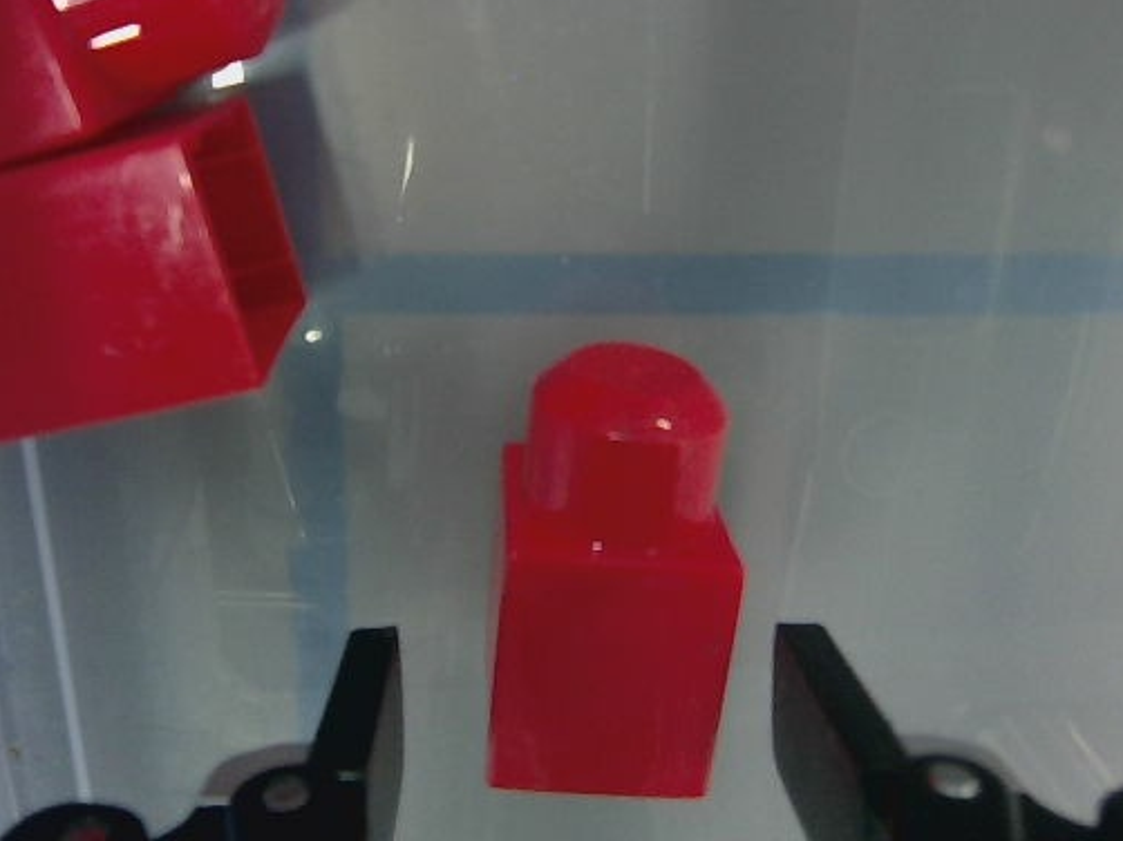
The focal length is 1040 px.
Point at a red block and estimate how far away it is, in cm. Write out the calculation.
Pixel: (620, 596)
Edges: (503, 563), (742, 576)
Apparent size = sqrt((742 - 503)^2 + (576 - 563)^2) = 239 px
Real size: about 2.9 cm
Distance from the camera = focal length * real size / apparent size = 1040 * 2.9 / 239 = 12.6 cm
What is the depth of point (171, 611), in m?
0.168
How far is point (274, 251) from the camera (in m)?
0.134
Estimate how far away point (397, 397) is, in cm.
15.8
